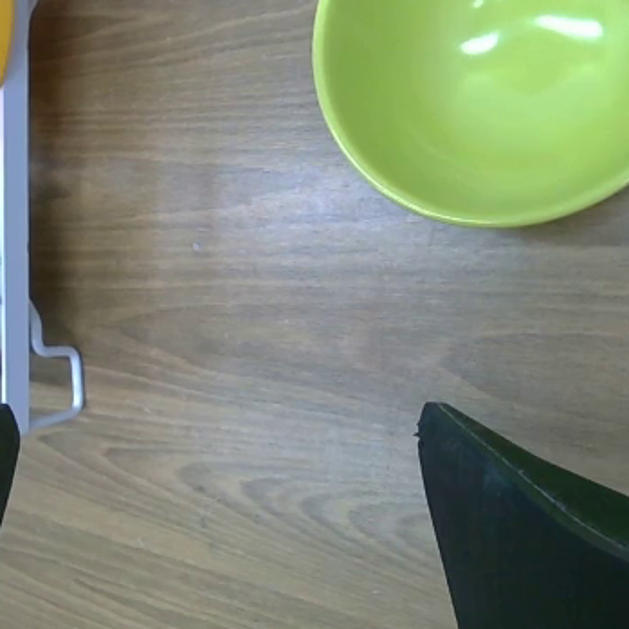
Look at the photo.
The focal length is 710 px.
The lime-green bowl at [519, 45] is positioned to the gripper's right.
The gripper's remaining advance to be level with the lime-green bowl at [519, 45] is 13 centimeters.
